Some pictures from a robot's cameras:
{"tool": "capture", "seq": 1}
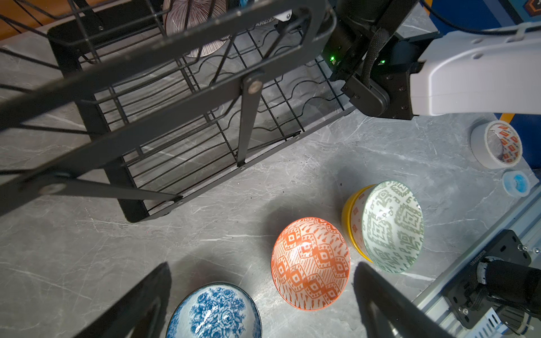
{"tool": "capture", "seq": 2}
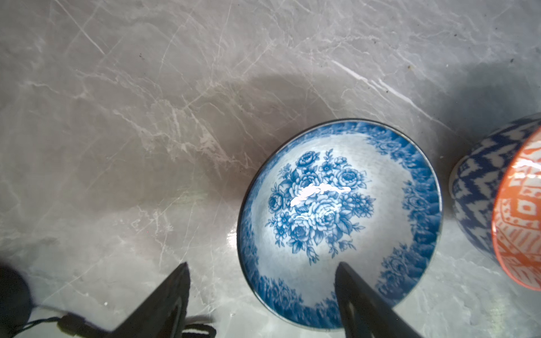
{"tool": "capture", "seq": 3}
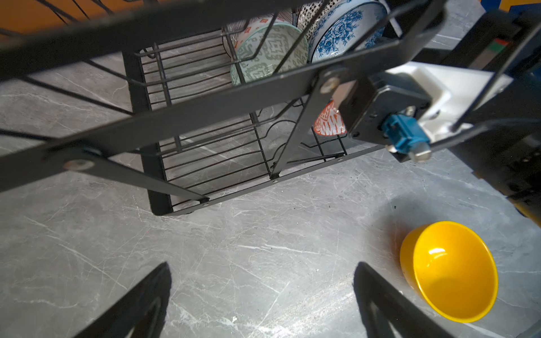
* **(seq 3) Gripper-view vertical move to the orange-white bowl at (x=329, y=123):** up
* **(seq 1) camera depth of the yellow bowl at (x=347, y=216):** 287 mm
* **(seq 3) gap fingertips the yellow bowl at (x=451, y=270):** 341 mm
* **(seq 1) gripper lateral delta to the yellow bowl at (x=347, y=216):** 129 mm to the right
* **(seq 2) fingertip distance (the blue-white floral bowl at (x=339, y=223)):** 84 mm
